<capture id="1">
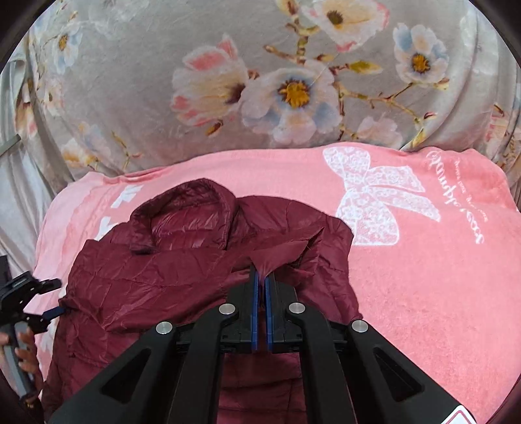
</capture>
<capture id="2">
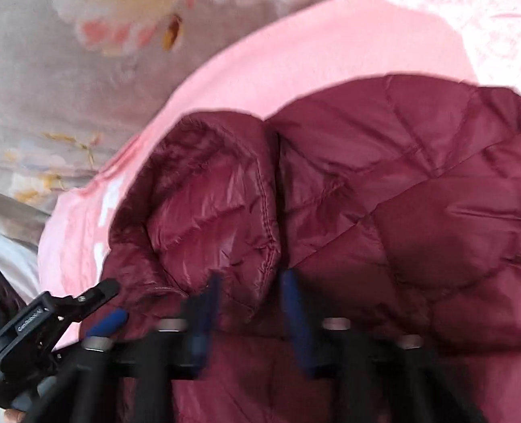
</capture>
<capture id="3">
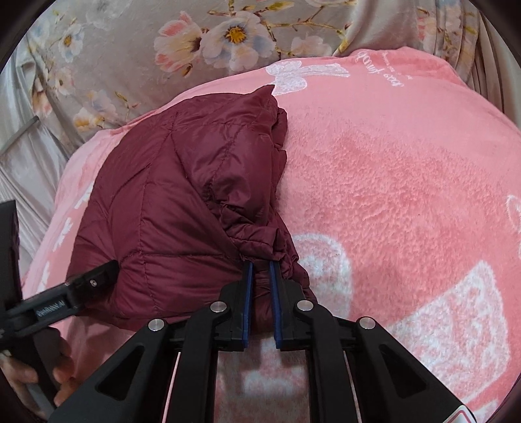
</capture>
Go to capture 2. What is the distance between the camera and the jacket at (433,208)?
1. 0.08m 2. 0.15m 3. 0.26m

1. 0.08m

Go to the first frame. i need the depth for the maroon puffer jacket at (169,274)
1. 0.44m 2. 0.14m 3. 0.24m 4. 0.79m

3. 0.24m

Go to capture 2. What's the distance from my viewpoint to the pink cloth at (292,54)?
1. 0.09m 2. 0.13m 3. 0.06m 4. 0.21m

4. 0.21m

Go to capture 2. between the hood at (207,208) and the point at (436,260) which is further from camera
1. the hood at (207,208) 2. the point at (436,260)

1. the hood at (207,208)

